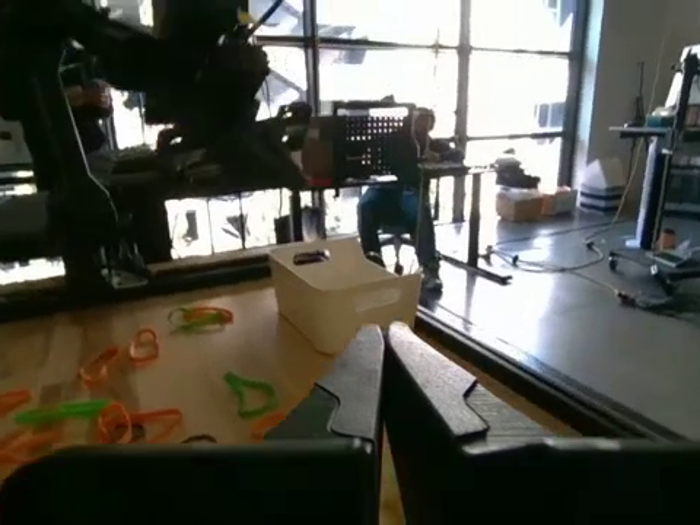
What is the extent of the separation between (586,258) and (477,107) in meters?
1.595

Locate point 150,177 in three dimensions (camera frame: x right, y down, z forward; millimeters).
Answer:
(-444, -190, 1042)

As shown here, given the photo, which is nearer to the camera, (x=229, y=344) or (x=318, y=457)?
(x=318, y=457)

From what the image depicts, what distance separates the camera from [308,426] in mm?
61

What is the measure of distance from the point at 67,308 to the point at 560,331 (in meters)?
2.396

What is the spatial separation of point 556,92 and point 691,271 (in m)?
2.327

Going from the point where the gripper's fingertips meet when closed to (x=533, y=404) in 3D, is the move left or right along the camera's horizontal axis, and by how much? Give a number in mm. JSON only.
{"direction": "right", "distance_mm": 155}

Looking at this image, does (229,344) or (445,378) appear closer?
(445,378)

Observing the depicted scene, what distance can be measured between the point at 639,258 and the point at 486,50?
6.911 feet

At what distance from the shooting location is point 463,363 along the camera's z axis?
498mm

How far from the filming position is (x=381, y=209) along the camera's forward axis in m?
2.775

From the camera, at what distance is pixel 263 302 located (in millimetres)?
686

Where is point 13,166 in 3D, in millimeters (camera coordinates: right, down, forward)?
(-1915, -544, 2633)

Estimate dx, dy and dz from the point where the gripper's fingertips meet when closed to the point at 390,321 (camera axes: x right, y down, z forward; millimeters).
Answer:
(37, 48, 430)

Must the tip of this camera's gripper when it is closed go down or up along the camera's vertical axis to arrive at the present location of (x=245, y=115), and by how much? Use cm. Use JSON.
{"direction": "up", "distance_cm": 15.8}

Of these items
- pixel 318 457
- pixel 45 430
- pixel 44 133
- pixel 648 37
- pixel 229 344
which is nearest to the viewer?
pixel 318 457

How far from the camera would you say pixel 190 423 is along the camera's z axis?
0.406 metres

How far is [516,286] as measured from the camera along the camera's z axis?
124.83 inches

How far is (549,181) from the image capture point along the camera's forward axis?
483.3 cm

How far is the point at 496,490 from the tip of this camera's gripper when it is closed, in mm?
62

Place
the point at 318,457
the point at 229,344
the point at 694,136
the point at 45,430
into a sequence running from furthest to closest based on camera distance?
the point at 694,136
the point at 229,344
the point at 45,430
the point at 318,457

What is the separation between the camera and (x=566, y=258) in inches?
142.25

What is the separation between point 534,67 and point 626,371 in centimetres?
322.8

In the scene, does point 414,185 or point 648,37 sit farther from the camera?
point 648,37

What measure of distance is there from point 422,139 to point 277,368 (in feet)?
8.008

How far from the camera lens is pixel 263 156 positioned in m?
0.431

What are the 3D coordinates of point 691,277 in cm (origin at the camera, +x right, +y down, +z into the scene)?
(215.6, 9.7, 299.2)
